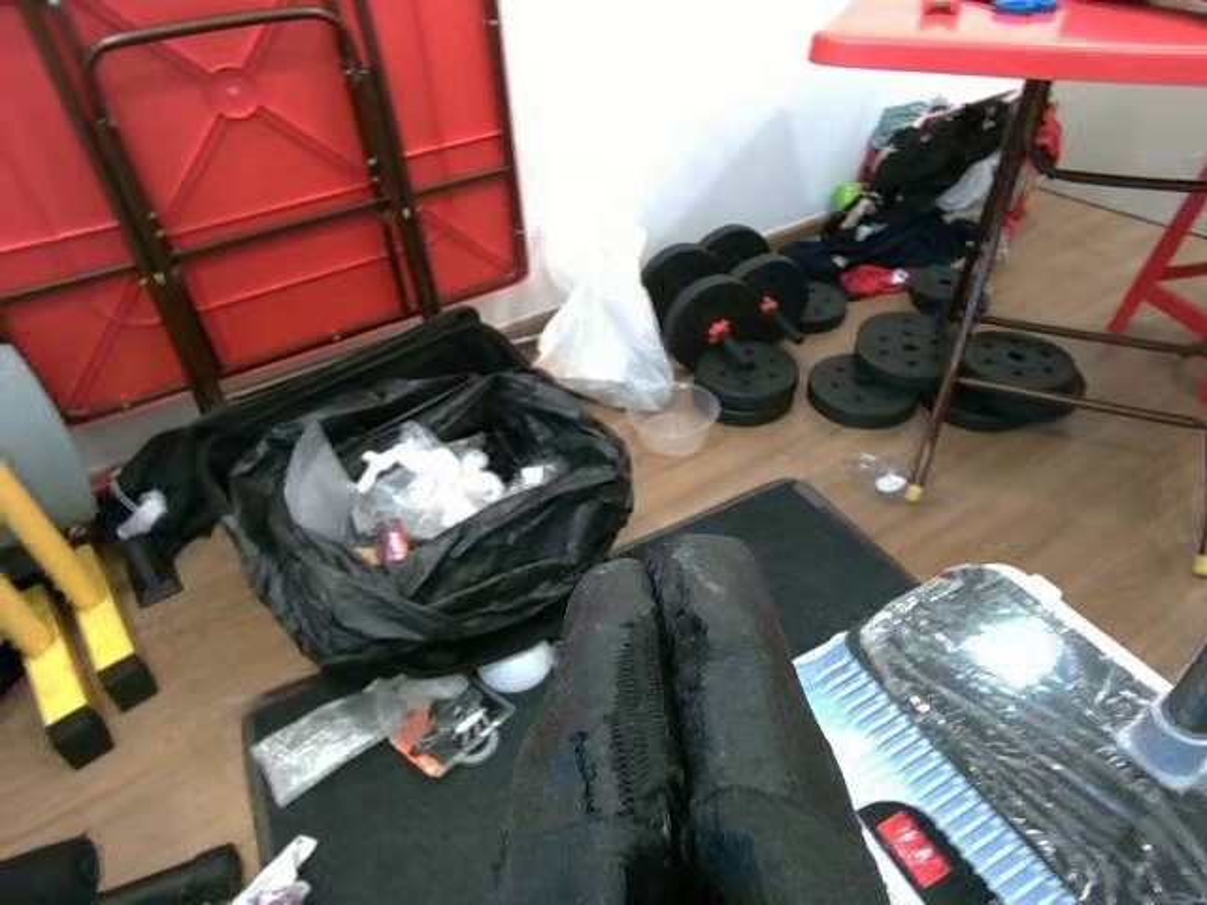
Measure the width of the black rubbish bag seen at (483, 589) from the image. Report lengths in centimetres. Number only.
48.2
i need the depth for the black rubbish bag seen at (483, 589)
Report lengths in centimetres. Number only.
94.3
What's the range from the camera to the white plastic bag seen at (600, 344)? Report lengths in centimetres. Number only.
144.3
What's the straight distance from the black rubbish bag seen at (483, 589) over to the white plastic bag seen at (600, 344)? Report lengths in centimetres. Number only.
63.6
